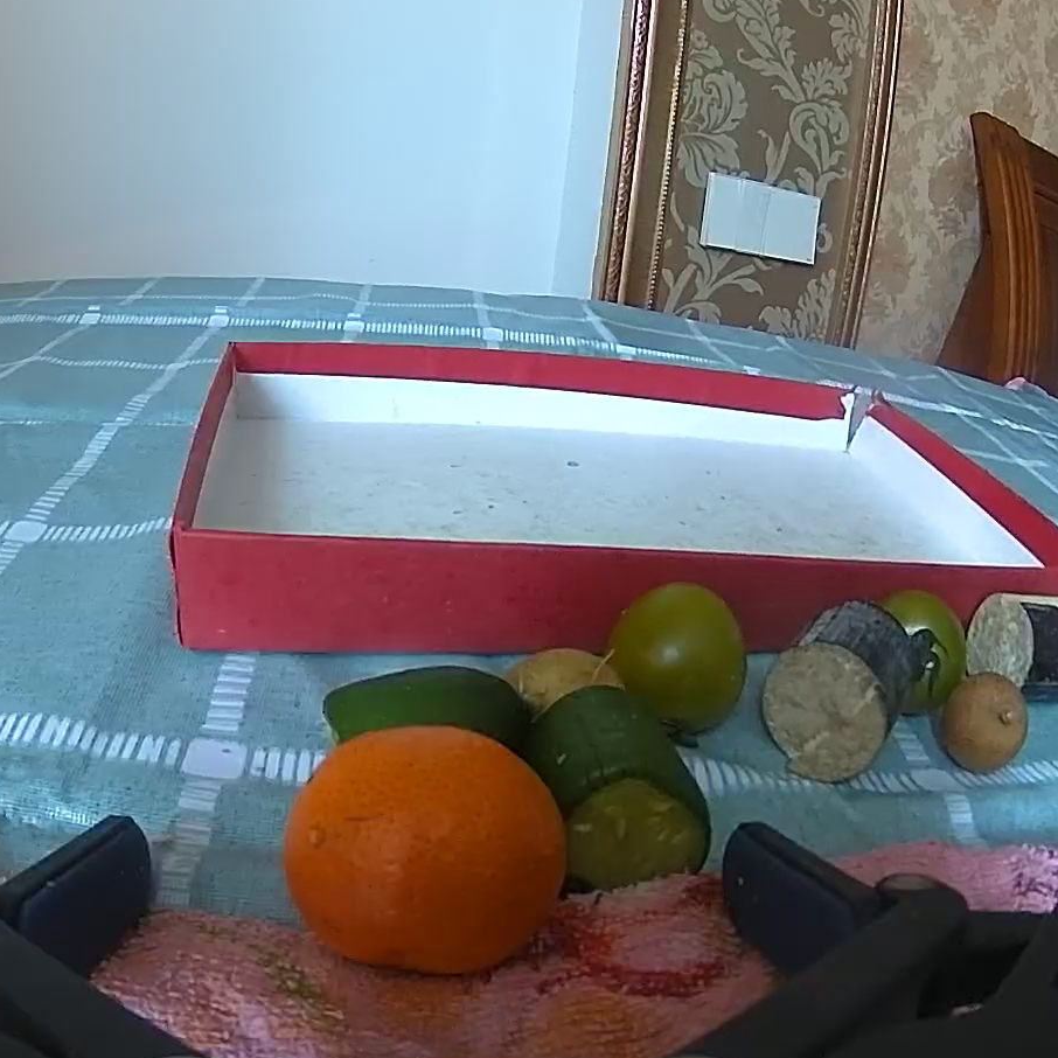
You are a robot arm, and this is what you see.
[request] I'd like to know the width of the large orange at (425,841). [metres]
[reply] Around 0.043 metres across.
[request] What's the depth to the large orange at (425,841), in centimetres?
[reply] 11.8 centimetres, roughly.
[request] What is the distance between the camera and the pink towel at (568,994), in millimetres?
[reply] Roughly 124 millimetres.
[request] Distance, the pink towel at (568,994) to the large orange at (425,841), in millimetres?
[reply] Around 35 millimetres.
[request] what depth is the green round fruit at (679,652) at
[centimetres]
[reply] I'd say 19.6 centimetres.
